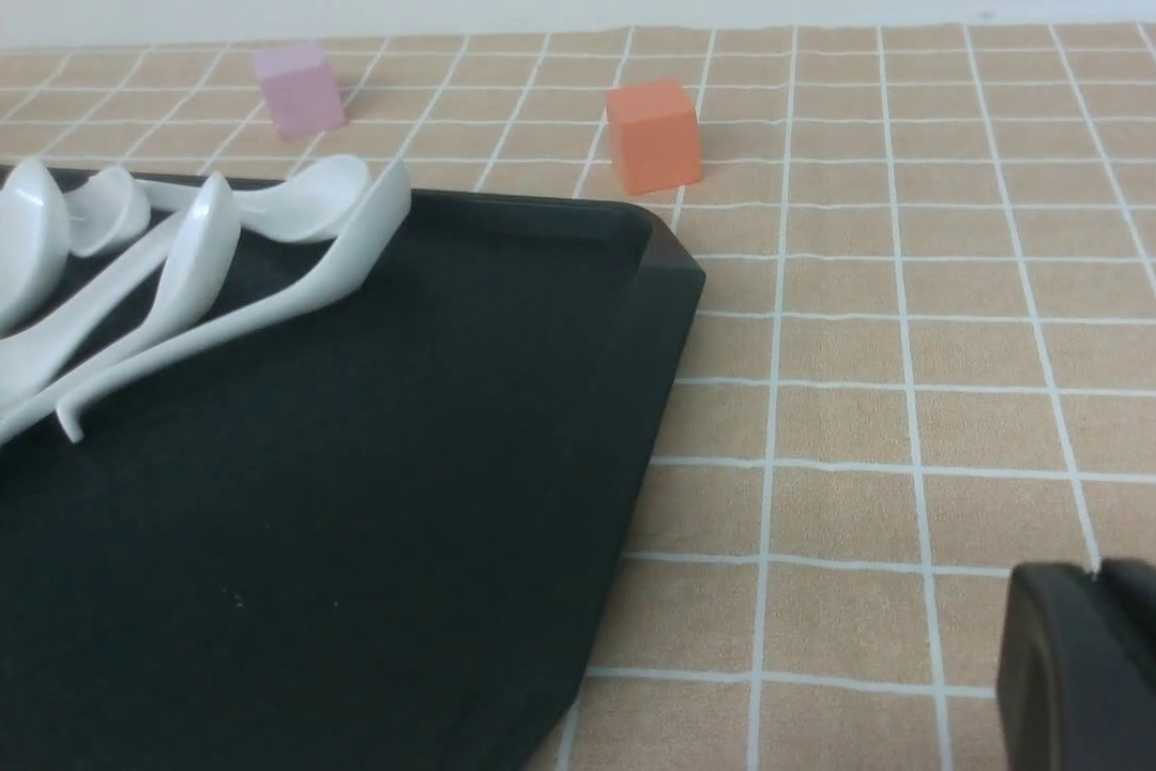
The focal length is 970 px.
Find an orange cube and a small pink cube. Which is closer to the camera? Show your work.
Orange cube: pixel (653, 135), depth ~ 42.9 cm
Small pink cube: pixel (300, 88), depth ~ 49.0 cm
Comparison: 42.9 < 49.0
Closer: orange cube
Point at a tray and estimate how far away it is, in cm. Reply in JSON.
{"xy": [309, 535], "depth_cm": 30.9}
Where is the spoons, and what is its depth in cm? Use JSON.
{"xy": [181, 269], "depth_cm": 38.0}
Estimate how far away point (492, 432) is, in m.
0.337
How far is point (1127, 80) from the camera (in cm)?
49.0
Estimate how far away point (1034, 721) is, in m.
0.087
